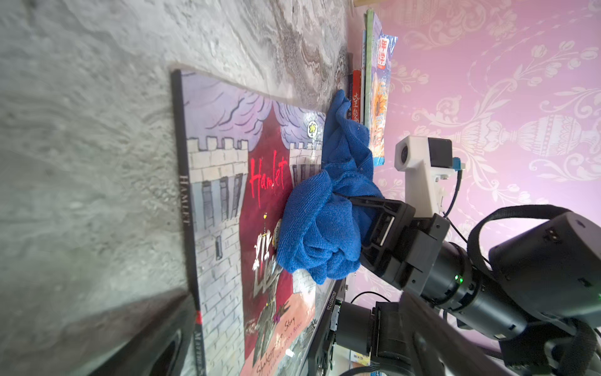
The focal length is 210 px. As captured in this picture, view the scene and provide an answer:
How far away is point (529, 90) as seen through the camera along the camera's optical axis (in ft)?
1.47

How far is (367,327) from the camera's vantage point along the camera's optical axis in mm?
324

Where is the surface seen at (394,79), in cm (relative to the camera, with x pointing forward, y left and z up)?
(54.0, -24.7, 25.4)

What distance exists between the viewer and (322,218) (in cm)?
16.9

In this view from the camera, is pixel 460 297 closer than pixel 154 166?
No

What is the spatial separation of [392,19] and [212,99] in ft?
1.99

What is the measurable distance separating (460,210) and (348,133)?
0.49 metres

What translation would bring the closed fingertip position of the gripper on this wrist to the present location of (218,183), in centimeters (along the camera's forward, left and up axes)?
(1.2, 4.0, 5.1)

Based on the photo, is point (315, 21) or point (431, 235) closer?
point (431, 235)

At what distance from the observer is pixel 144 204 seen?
7.6 centimetres

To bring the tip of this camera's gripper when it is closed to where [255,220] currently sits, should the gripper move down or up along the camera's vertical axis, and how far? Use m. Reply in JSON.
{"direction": "up", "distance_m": 0.028}

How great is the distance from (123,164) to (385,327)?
37.1cm

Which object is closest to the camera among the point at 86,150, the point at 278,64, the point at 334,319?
the point at 86,150

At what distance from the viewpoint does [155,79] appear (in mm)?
76

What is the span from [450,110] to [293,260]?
552 mm

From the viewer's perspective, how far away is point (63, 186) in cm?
5.6

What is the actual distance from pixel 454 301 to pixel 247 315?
0.599ft

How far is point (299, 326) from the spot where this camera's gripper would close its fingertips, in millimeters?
179

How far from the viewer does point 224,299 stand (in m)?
0.12

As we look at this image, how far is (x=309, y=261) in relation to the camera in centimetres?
17.1

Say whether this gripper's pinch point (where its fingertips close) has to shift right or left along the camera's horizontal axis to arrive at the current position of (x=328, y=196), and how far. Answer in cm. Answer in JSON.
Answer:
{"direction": "right", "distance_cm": 2.5}

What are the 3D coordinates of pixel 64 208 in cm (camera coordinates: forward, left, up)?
(5.7, 6.3, -0.6)

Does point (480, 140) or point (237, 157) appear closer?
point (237, 157)

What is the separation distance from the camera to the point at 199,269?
0.10 m

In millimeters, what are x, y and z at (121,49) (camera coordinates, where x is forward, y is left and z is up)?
(66, 55, 40)

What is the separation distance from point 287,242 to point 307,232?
1.7 cm

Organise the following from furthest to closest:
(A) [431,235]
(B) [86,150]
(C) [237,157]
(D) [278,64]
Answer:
(A) [431,235] → (D) [278,64] → (C) [237,157] → (B) [86,150]
